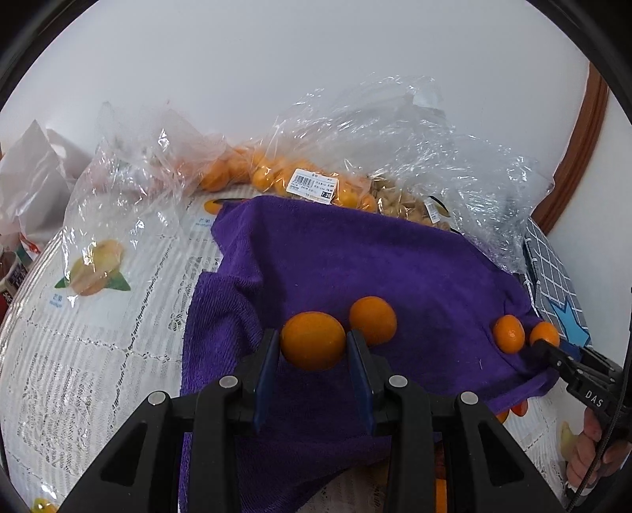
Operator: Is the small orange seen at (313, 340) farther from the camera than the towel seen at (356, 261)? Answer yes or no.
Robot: No
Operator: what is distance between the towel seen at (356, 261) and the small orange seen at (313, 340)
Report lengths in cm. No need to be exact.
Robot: Approx. 13 cm
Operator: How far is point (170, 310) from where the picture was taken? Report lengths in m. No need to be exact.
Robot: Approx. 0.15 m
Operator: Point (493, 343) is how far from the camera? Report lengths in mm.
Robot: Approx. 189 mm
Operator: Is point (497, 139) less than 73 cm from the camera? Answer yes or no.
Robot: Yes
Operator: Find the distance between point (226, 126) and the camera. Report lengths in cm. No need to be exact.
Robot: Approx. 31 cm
